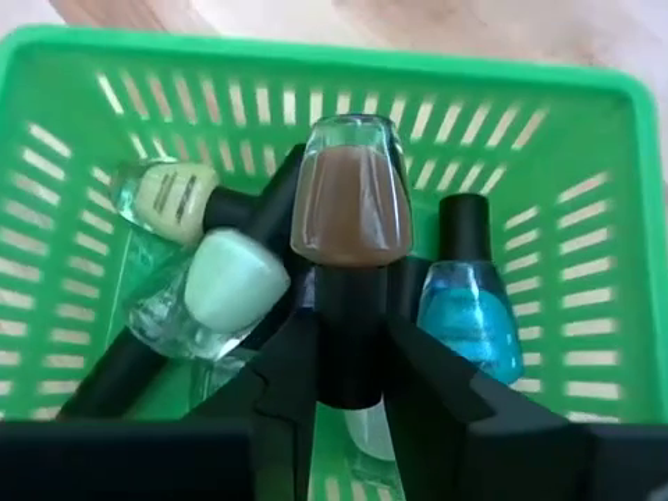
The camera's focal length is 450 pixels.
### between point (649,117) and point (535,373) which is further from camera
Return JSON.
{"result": "point (535,373)"}

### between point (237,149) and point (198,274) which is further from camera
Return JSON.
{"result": "point (237,149)"}

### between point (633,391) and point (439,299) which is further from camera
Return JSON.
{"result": "point (439,299)"}

